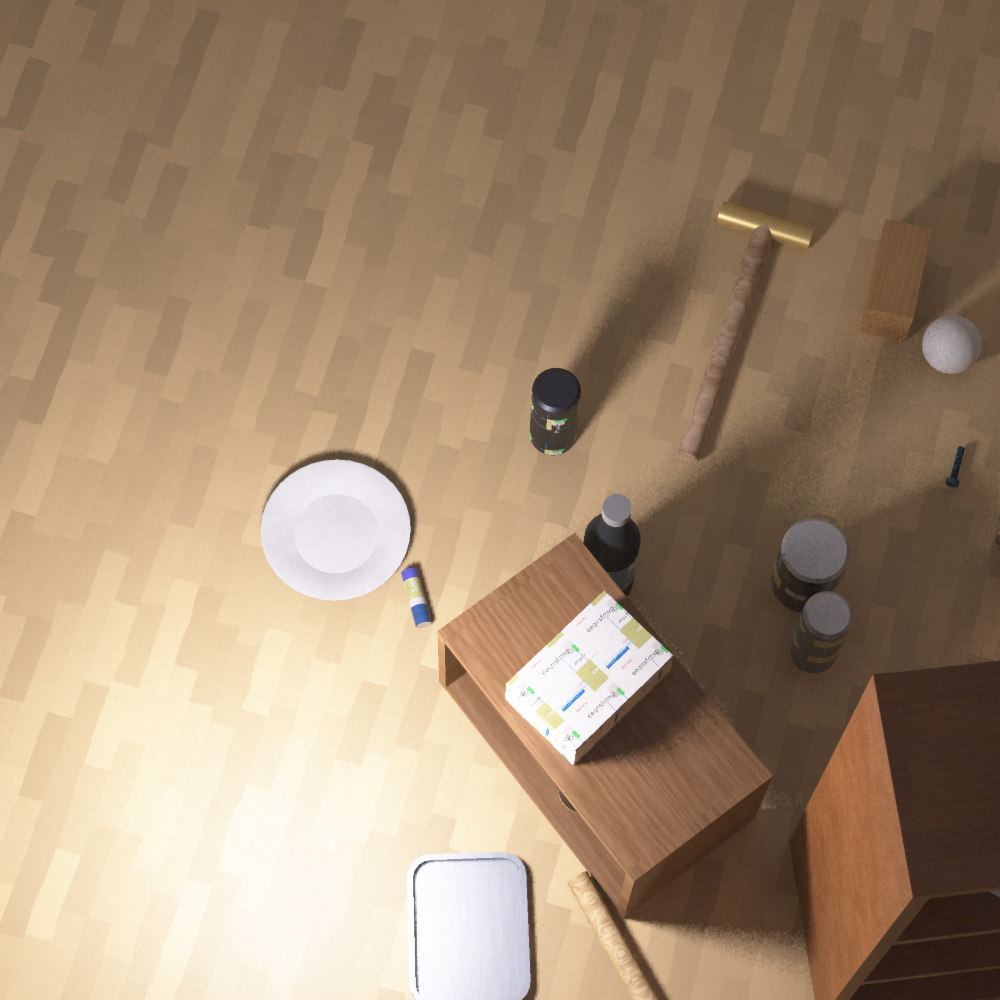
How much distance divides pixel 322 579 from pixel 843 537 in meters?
0.57

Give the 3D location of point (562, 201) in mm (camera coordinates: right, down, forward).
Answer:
(73, -350, 3068)

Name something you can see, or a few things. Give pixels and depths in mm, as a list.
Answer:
- bolt (955, 470): 2943 mm
- tray (468, 927): 2763 mm

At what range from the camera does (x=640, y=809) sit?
2.63 metres

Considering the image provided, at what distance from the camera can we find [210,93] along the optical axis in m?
3.11

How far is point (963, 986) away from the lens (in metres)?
2.73

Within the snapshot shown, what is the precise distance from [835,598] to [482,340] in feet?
1.74

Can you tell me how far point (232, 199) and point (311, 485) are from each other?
376 millimetres

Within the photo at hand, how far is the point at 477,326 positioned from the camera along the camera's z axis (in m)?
3.01

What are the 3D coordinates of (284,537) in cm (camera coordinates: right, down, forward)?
(-23.9, 4.2, 290.7)

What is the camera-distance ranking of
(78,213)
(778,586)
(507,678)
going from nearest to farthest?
(507,678), (778,586), (78,213)

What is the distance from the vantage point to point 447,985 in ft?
8.99

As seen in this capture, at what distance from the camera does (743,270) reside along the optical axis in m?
3.01

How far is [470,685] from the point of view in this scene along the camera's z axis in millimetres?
2847

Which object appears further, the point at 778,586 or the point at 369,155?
the point at 369,155

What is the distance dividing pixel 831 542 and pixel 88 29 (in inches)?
43.23

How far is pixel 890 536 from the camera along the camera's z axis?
2926 millimetres

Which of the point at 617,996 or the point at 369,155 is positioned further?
the point at 369,155
